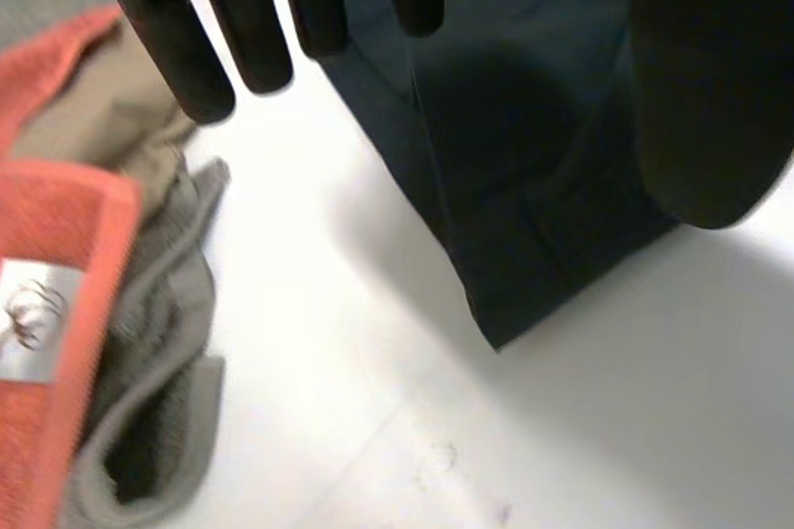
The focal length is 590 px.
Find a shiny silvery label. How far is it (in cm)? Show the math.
Position in the image: (23, 318)
Edges: (6, 380), (41, 263)
Apparent size = sqrt((41 - 6)**2 + (380 - 263)**2) = 122 px
Real size ~ 5.0 cm
Distance from the camera = focal length * real size / apparent size = 590 * 5.0 / 122 = 24.2 cm
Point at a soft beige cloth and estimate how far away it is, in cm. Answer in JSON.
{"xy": [149, 318], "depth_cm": 28.9}
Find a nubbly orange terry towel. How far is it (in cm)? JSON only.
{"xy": [14, 213], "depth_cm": 28.0}
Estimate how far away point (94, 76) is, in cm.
36.7
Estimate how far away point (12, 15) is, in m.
0.552
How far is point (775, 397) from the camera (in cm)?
15.6
